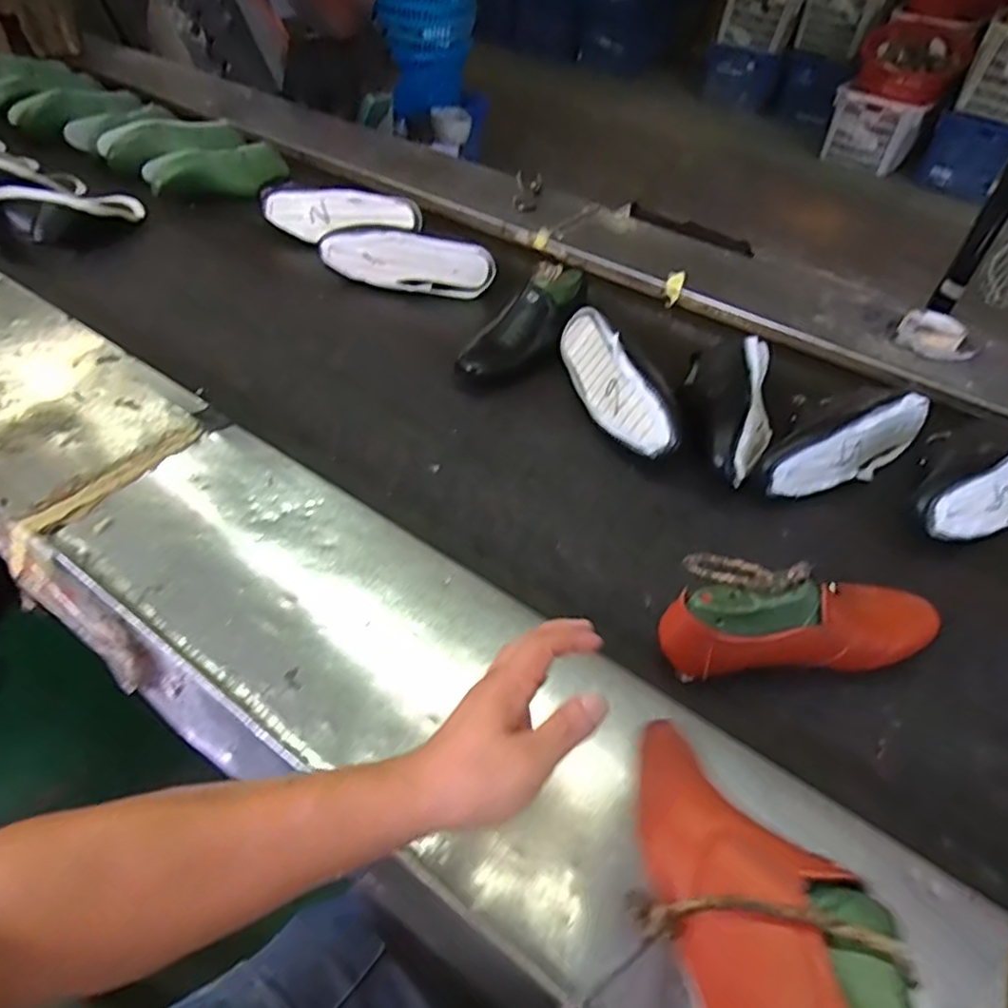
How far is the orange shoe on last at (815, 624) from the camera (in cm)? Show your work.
Edges: (659, 620), (941, 620)
True span ≈ 25.2 cm
Span in pixels = 941 − 659 = 282 px
Focal length ≈ 660 px
Distance from the camera = focal length × true span ÷ span in pixels = 660 × 25.2 ÷ 282 = 59.0 cm
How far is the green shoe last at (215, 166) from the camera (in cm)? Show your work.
Edges: (145, 181), (288, 166)
True span ≈ 27.6 cm
Span in pixels = √((288 − 145)² + (181 − 166)²) = 144 px
Distance from the camera = focal length × true span ÷ span in pixels = 660 × 27.6 ÷ 144 = 126.5 cm
